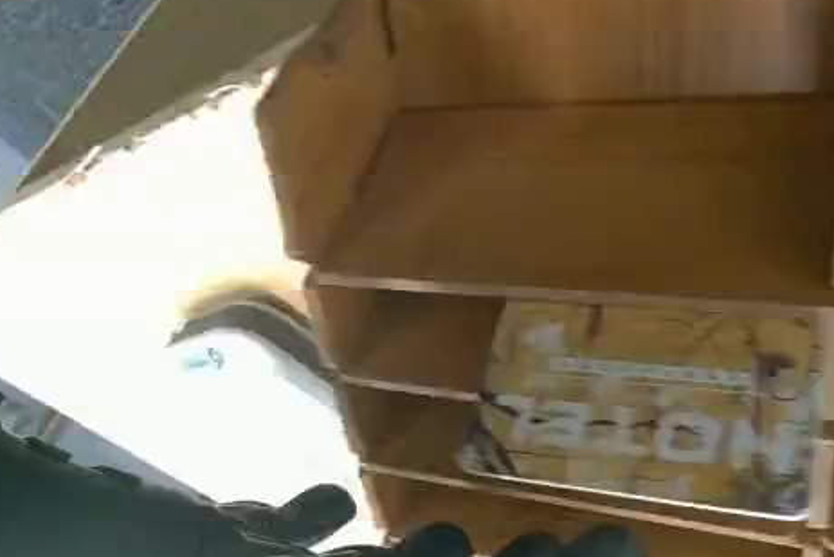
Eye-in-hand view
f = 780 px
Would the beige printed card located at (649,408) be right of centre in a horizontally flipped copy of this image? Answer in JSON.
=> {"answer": "no"}
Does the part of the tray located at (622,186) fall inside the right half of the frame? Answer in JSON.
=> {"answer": "yes"}
